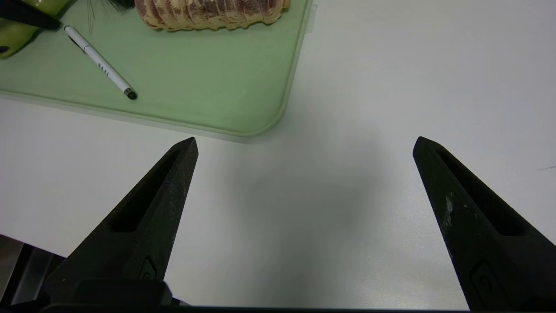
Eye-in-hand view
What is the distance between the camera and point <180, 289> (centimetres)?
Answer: Looks like 23.1 centimetres.
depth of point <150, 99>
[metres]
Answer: 0.276 metres or so.
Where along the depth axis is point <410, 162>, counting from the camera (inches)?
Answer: I'd say 8.3 inches.
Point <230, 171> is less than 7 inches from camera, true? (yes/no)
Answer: No.
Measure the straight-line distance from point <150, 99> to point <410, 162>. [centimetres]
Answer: approx 24.3 centimetres
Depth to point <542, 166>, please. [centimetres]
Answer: It's about 19.2 centimetres away.
